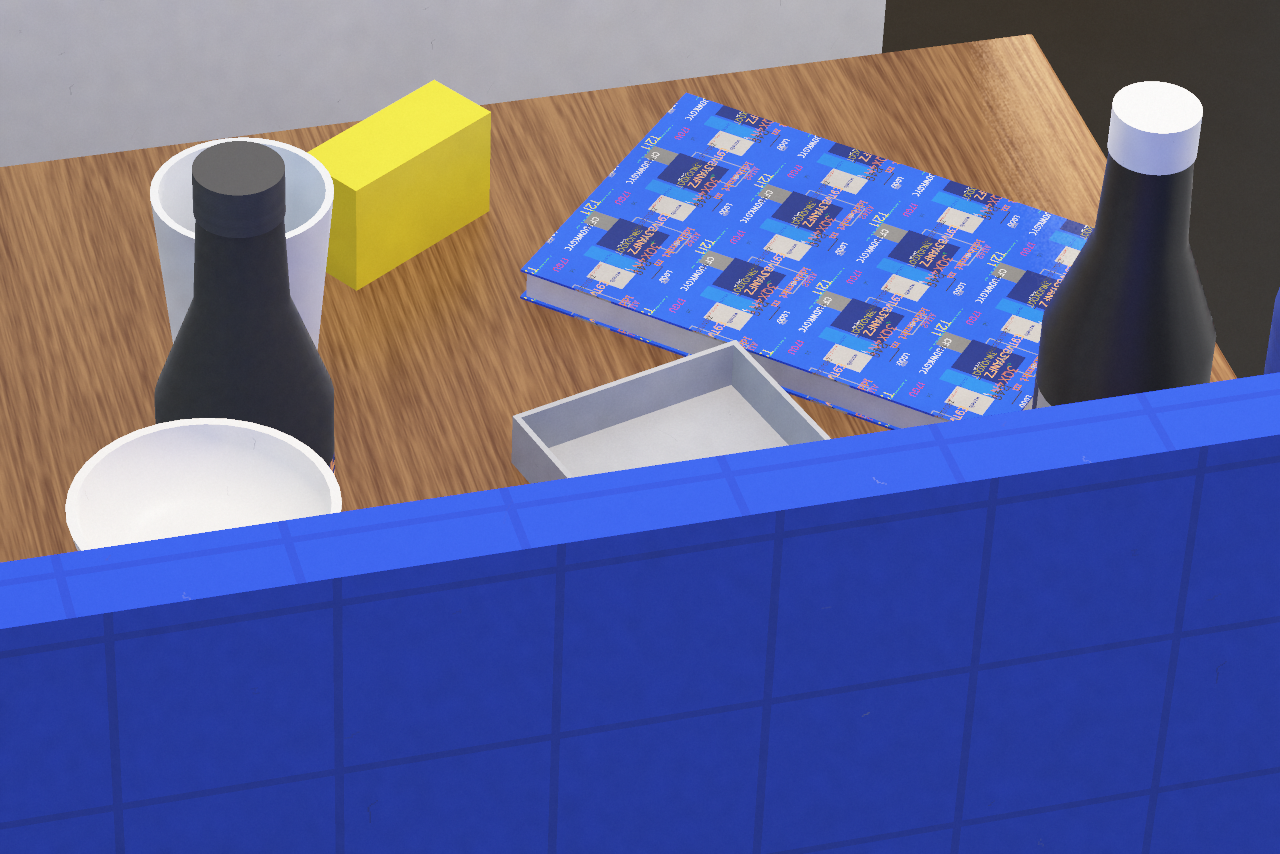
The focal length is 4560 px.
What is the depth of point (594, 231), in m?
1.81
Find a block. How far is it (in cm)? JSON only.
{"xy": [405, 181], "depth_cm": 179.1}
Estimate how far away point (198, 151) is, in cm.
168.3
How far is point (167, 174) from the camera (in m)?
1.67
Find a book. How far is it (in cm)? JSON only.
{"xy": [814, 267], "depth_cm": 179.8}
